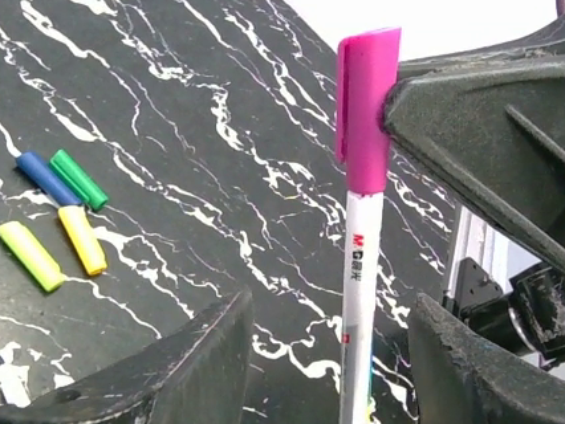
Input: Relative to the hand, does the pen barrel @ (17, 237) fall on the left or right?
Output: Left.
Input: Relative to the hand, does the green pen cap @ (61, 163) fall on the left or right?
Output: Left.
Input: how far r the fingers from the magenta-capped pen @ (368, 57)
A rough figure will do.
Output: 7 cm.
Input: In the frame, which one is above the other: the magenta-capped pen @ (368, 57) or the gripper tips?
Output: The magenta-capped pen @ (368, 57).
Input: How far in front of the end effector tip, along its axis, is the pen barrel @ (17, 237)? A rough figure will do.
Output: 10 cm.
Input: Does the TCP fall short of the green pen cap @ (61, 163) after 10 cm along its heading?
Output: Yes.
